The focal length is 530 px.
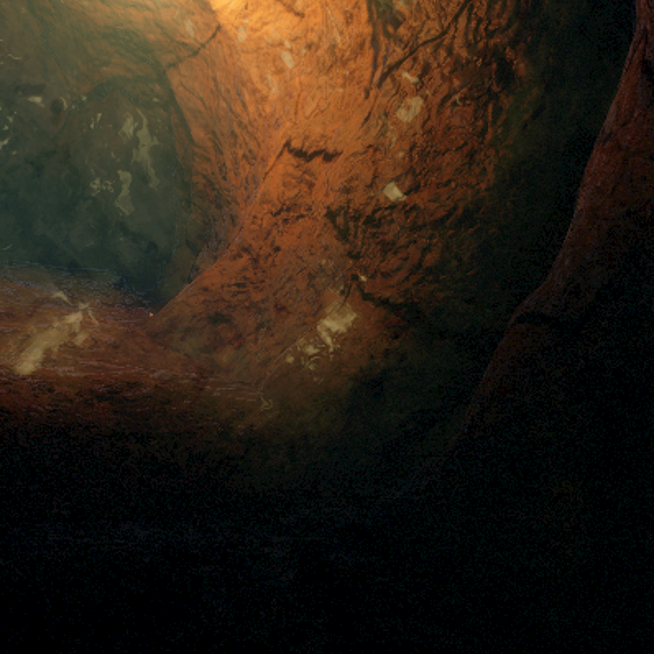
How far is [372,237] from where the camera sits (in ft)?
13.8

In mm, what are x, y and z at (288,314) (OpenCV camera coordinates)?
(-392, -123, 5110)

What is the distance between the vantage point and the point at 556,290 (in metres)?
3.04

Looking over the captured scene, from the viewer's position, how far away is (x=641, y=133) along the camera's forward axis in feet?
9.41

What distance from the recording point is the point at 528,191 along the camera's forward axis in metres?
3.59

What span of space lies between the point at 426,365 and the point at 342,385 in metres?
0.56

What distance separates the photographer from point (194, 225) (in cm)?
890

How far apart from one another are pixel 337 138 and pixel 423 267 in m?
2.07

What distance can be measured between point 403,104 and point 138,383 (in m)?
2.98

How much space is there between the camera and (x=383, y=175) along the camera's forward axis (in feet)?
13.9

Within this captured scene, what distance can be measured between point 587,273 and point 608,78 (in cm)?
151

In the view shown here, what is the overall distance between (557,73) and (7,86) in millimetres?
8984

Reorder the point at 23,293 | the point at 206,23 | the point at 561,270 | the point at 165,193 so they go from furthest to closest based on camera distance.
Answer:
the point at 165,193
the point at 206,23
the point at 23,293
the point at 561,270

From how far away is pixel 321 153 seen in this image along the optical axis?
217 inches

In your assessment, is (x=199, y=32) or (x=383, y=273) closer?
(x=383, y=273)

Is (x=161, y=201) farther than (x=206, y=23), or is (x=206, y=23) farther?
(x=161, y=201)

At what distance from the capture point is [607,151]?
3096 mm

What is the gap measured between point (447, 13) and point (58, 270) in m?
7.54

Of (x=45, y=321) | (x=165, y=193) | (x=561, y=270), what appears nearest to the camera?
(x=561, y=270)

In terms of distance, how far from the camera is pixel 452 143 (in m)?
3.82

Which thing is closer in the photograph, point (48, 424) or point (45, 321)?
point (48, 424)

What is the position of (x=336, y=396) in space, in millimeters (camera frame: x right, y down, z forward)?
(47, 468, 3591)

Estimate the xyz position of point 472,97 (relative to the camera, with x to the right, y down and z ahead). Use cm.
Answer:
(99, -160, 377)
